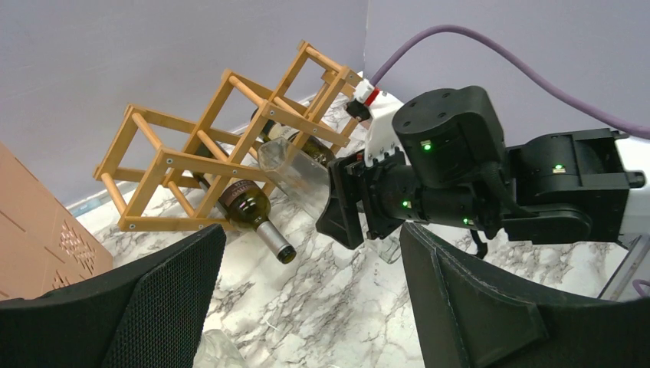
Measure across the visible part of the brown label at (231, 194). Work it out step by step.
Actual span ≈ 5.8 cm
Edge pixels: (220, 202), (250, 181)
Span in the image = √((250 - 220)² + (202 - 181)²) = 37 px
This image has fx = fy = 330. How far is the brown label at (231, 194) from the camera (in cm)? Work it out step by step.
Depth = focal length · actual span / span in the image = 330 · 5.8 / 37 = 51.7 cm
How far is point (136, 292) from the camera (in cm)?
7.9
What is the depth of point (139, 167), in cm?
68.2
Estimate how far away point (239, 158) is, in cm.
49.6
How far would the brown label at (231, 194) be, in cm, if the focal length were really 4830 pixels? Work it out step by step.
Depth = focal length · actual span / span in the image = 4830 · 5.8 / 37 = 757.1 cm
